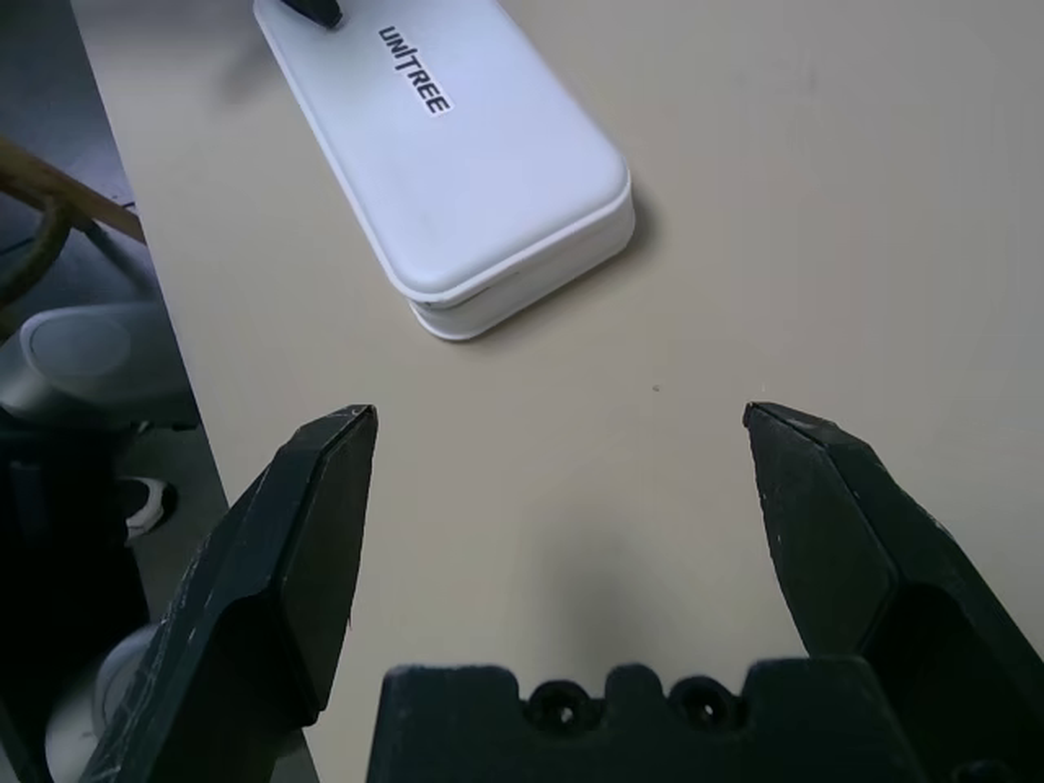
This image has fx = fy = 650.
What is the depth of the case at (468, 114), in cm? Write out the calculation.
Actual size ≈ 8.6 cm
Endpoints: (340, 181), (550, 72)
Apparent size = √((550 − 340)² + (181 − 72)²) = 237 px
Depth = focal length × actual size ÷ apparent size = 650 × 8.6 ÷ 237 = 23.6 cm
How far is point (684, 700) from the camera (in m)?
0.061
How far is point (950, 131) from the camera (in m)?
0.212
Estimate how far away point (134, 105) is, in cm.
31.3
